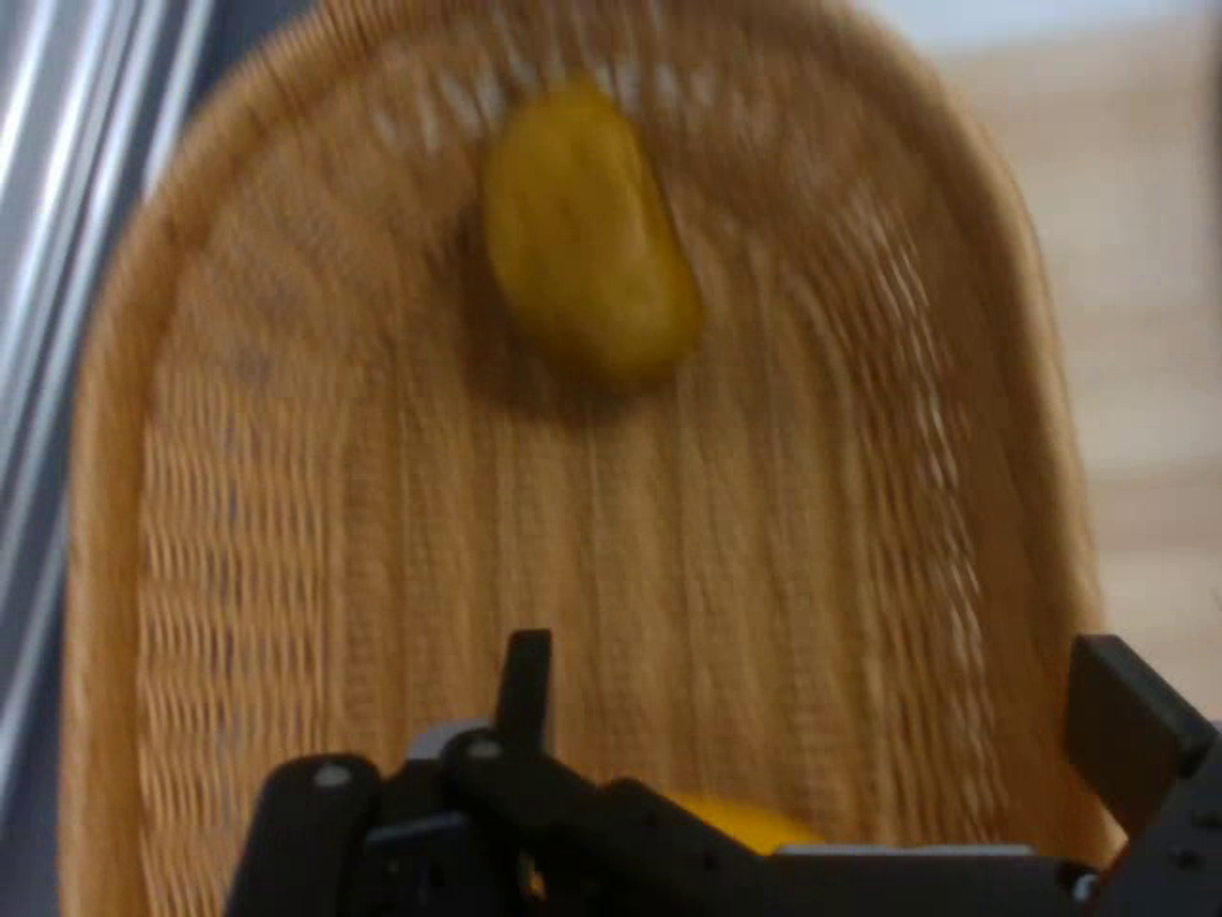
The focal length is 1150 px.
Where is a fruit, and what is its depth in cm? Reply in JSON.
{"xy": [583, 230], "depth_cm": 31.7}
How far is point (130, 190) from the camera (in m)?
0.480
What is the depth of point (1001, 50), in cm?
36.9
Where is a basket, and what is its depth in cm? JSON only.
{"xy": [289, 572], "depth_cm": 35.7}
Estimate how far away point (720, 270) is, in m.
0.365
